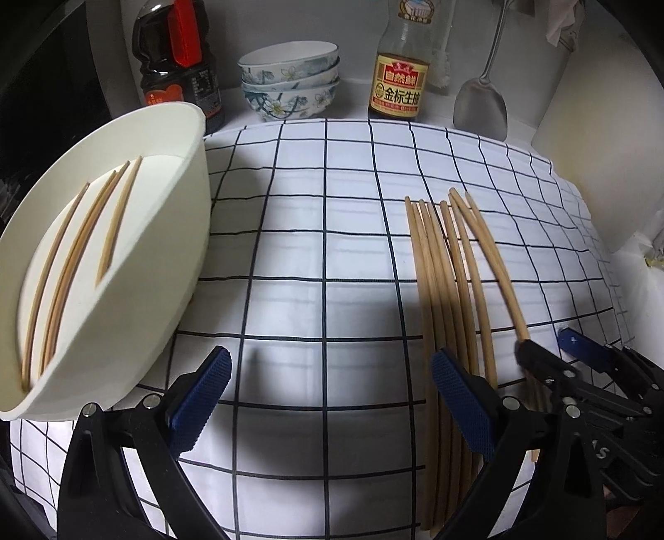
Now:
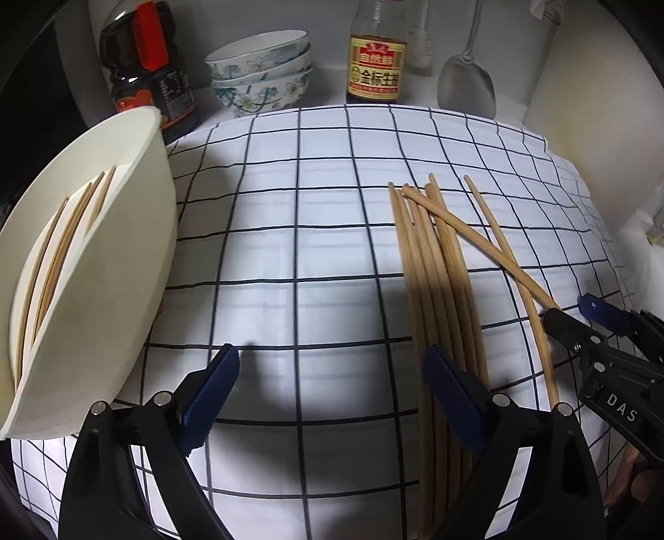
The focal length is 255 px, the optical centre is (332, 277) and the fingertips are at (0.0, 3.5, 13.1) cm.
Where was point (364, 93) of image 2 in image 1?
[387, 109]
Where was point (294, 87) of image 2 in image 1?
[322, 98]
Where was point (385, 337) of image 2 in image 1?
[403, 335]
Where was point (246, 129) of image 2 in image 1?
[275, 134]
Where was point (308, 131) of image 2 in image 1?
[334, 142]
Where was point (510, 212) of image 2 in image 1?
[515, 230]
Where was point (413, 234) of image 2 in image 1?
[427, 245]
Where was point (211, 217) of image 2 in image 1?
[242, 215]
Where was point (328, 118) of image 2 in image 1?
[353, 131]
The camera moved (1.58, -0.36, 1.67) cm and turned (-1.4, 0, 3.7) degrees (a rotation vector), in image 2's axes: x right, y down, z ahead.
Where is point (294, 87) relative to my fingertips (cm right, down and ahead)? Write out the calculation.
Match in image 1: (322, 98)
Lens distortion: too large to triangulate
Depth by eye ≈ 21.0 cm
Right of the camera ≈ -4.0 cm
Down from the camera ≈ -19.9 cm
Offset = (right, down, depth) − fingertips = (-4.0, -19.9, 21.0) − (0.0, 3.5, 13.1) = (-4.0, -23.4, 7.9) cm
Would the fingertips close on that exact spot? no
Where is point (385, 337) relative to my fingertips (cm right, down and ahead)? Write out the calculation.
Match in image 1: (403, 335)
Lens distortion: too large to triangulate
Depth by eye ≈ 13.0 cm
Right of the camera ≈ 2.8 cm
Down from the camera ≈ 3.2 cm
Offset = (right, down, depth) − fingertips = (2.8, 3.2, 13.0) − (0.0, 3.5, 13.1) = (2.8, -0.3, -0.1) cm
Would the fingertips close on that exact spot? maybe
